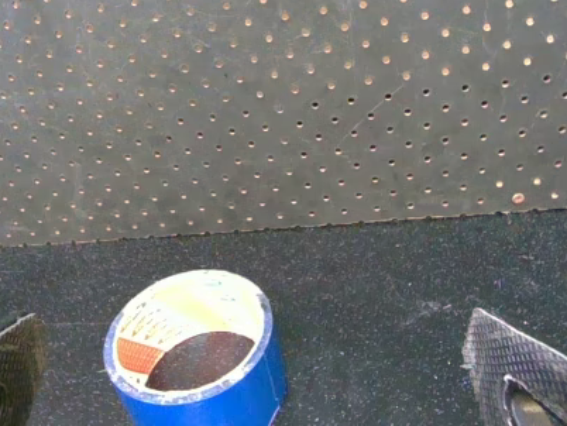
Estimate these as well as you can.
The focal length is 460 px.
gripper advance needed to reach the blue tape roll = 0.066 metres.
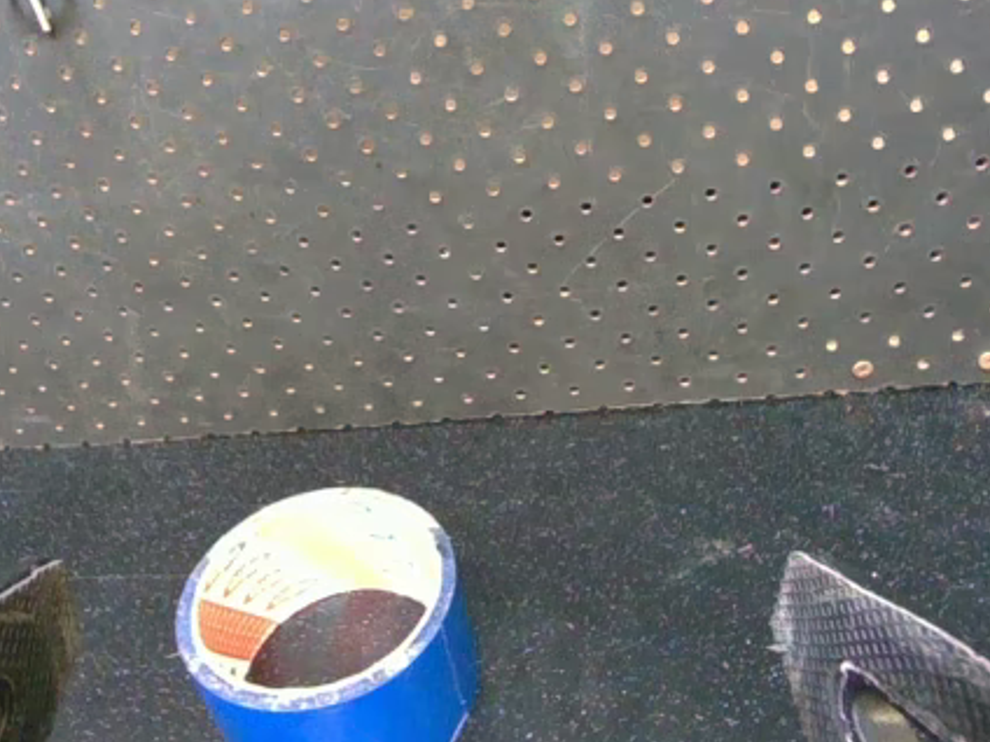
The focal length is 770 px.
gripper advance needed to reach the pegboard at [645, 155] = 0.239 metres.
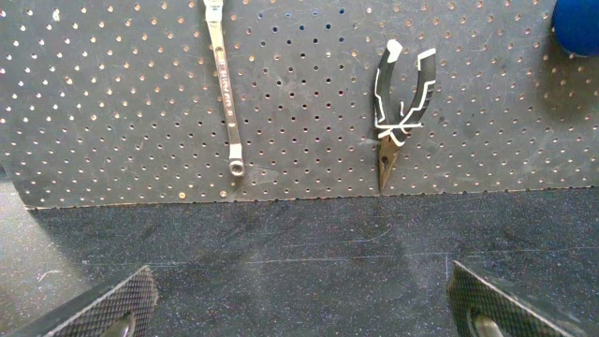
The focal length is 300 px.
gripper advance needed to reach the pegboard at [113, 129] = 0.240 metres.
